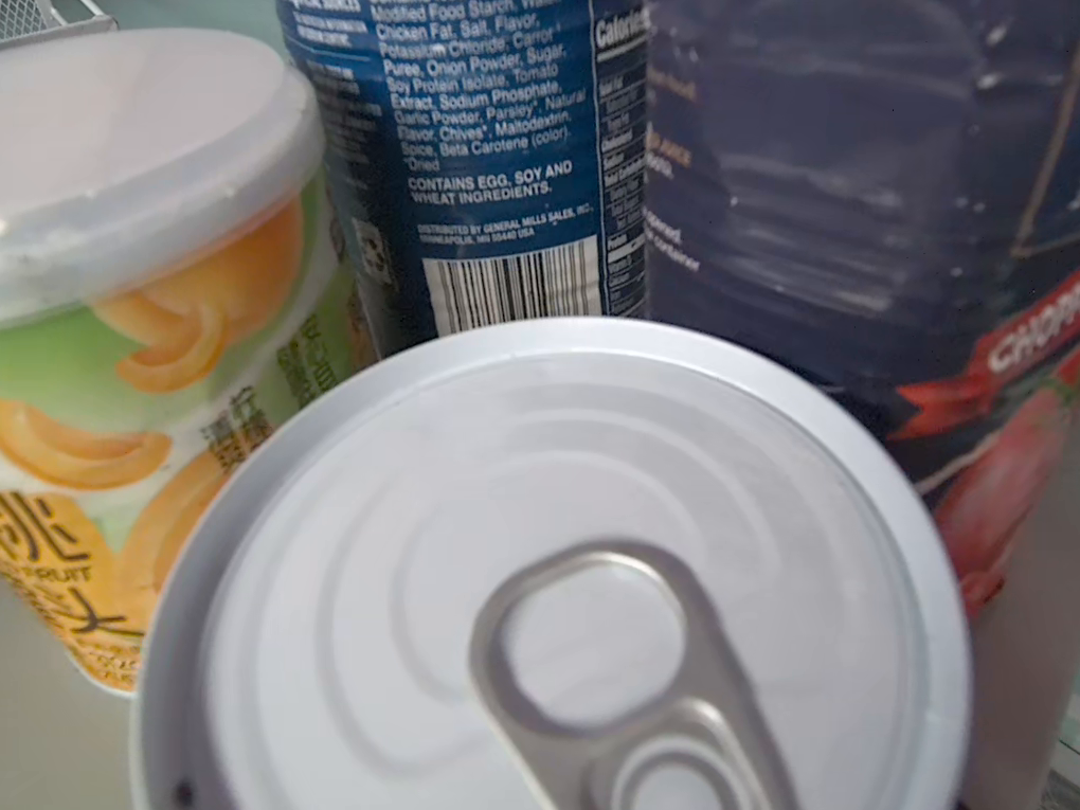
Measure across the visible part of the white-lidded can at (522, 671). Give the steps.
True size ≈ 7.1 cm
Opposite edges: (142, 671), (968, 671)
Size in the image = 968 - 142 = 826 px
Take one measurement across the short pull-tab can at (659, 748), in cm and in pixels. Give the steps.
True size ≈ 1.8 cm
Opposite edges: (545, 806), (755, 701)
Size in the image = sqrt((755 - 545)^2 + (806 - 701)^2) = 235 px
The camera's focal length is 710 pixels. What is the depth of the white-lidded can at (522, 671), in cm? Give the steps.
Depth = focal length * true size / size in the image = 710 * 7.1 / 826 = 6.1 cm
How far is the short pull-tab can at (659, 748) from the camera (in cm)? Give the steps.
Depth = focal length * true size / size in the image = 710 * 1.8 / 235 = 5.4 cm
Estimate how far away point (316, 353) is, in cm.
11.2
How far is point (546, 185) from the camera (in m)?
0.141
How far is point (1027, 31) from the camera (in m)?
0.063
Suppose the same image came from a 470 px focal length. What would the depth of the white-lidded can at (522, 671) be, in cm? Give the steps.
Depth = focal length * true size / size in the image = 470 * 7.1 / 826 = 4.0 cm
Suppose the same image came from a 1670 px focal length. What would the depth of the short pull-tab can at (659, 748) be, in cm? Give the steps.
Depth = focal length * true size / size in the image = 1670 * 1.8 / 235 = 12.8 cm
